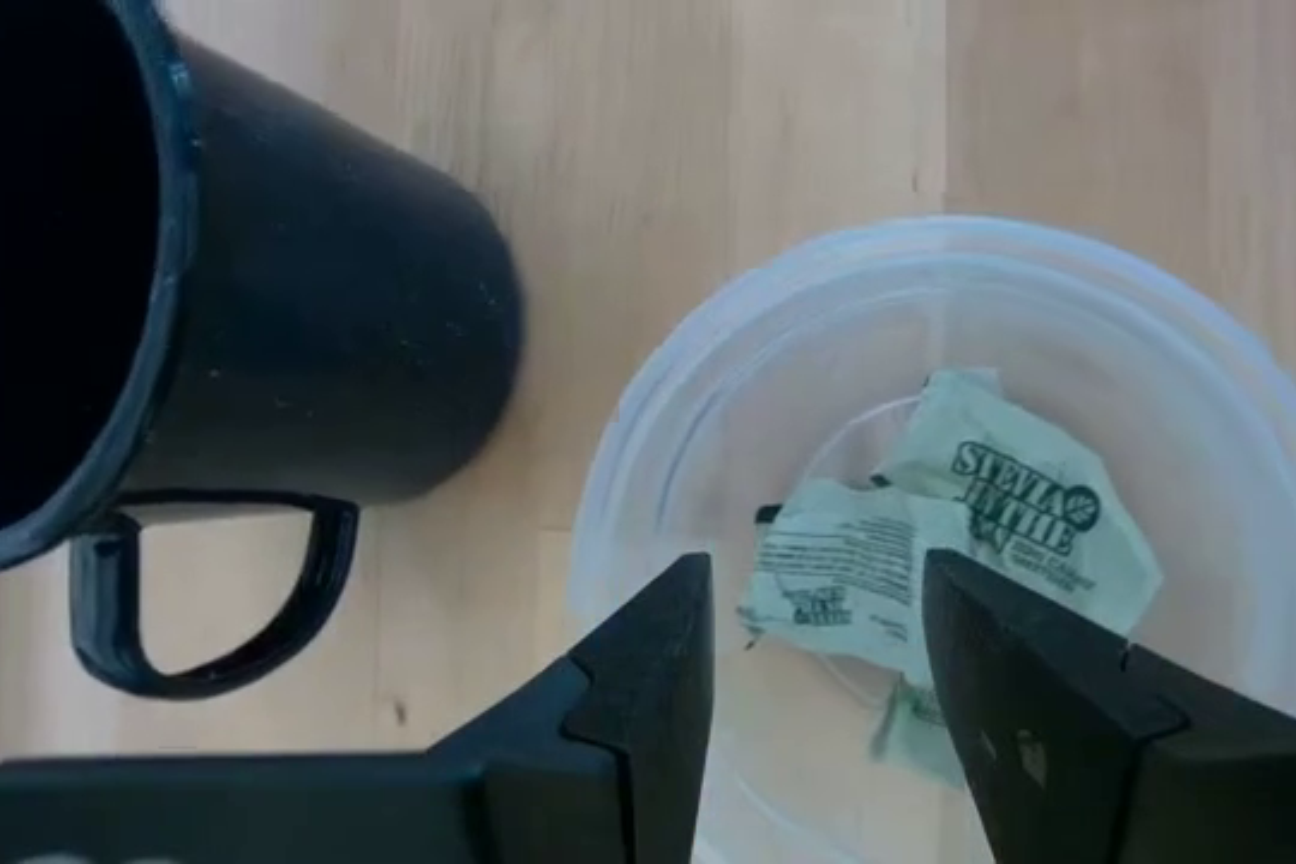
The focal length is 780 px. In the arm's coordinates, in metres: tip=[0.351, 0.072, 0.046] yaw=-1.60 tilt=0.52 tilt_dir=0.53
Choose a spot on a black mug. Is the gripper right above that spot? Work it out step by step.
Black mug: at (246, 298)
Going straight down, the gripper lands at: (856, 558)
Gap right in the picture ≈ -0.081 m
Gap up in the picture ≈ 0.041 m
Picture right, in the arm's axes = (cos(yaw), sin(yaw)) = (cos(-1.60), sin(-1.60)) = (-0.029, -1.000)
Picture up, in the arm's axes = (-sin(yaw), cos(yaw)) = (1.000, -0.029)
Move = gap right * picture right + gap up * picture up = -0.081 * (-0.029, -1.000) + 0.041 * (1.000, -0.029) = (0.043, 0.080) m
New position = tip + move = (0.351, 0.072) + (0.043, 0.080) = (0.394, 0.152) m
Distance to move = sqrt(0.043^2 + 0.080^2) = 0.091 m
Lined up (within 0.02 m)? 0.091 >= 0.02, so no
